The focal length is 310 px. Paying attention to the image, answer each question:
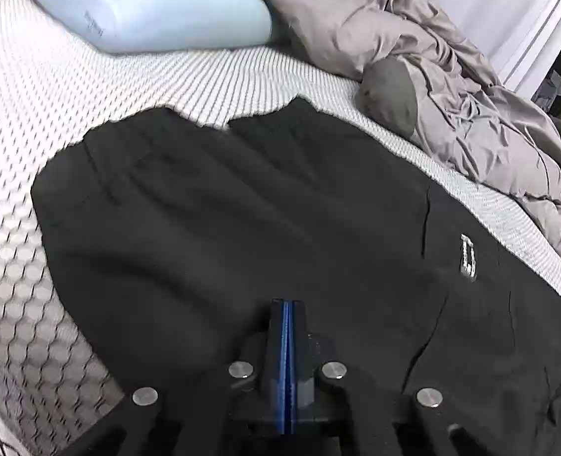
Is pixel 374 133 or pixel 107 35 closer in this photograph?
pixel 107 35

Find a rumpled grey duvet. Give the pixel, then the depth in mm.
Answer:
[484, 116], 576 mm

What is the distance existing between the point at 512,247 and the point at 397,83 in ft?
1.22

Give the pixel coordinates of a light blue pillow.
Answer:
(147, 7)

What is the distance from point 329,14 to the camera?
0.52m

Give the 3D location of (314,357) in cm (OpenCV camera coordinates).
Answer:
(1.0, 3.9, 8.7)

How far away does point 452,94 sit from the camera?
54.8cm

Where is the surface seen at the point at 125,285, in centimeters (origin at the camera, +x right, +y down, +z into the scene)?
(-6.9, 2.5, 12.4)

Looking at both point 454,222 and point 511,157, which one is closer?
point 454,222

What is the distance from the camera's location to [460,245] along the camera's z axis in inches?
11.89

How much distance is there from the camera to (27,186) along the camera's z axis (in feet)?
0.47

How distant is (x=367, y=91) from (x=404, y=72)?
0.10 m

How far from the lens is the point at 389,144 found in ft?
1.55

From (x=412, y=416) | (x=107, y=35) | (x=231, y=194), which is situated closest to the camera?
(x=412, y=416)

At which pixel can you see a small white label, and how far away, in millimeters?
(467, 256), 294 millimeters

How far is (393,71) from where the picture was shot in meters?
0.53

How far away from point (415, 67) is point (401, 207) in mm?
450

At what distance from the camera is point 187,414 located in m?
0.06

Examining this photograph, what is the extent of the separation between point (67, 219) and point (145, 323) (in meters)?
0.07

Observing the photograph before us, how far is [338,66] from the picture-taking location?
564 millimetres
